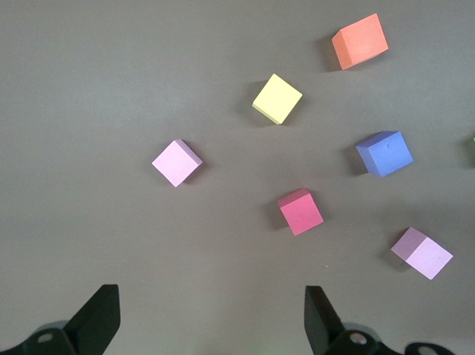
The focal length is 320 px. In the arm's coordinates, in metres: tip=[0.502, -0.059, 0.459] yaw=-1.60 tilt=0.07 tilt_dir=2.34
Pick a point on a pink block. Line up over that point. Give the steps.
Pink block: at (177, 161)
Where the gripper would land: (237, 183)
Error right in the picture ≈ -0.107 m
Error up in the picture ≈ 0.050 m
Picture right, in the arm's axes = (cos(yaw), sin(yaw)) = (cos(-1.60), sin(-1.60)) = (-0.029, -1.000)
Picture up, in the arm's axes = (-sin(yaw), cos(yaw)) = (1.000, -0.029)
Move = error right × picture right + error up × picture up = -0.107 × (-0.029, -1.000) + 0.050 × (1.000, -0.029) = (0.053, 0.106) m
New position = tip + move = (0.502, -0.059) + (0.053, 0.106) = (0.555, 0.047) m
Distance to move = √(0.053² + 0.106²) = 0.119 m
Already lined up (within 0.02 m)? 0.119 ≥ 0.02, so no
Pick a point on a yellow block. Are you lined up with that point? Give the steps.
Yellow block: at (278, 96)
Where the gripper would land: (237, 183)
Error right in the picture ≈ 0.073 m
Error up in the picture ≈ 0.157 m
Picture right, in the arm's axes = (cos(yaw), sin(yaw)) = (cos(-1.60), sin(-1.60)) = (-0.029, -1.000)
Picture up, in the arm's axes = (-sin(yaw), cos(yaw)) = (1.000, -0.029)
Move = error right × picture right + error up × picture up = 0.073 × (-0.029, -1.000) + 0.157 × (1.000, -0.029) = (0.155, -0.078) m
New position = tip + move = (0.502, -0.059) + (0.155, -0.078) = (0.657, -0.137) m
Distance to move = √(0.155² + (-0.078)²) = 0.174 m
Lined up (within 0.02 m)? 0.174 ≥ 0.02, so no
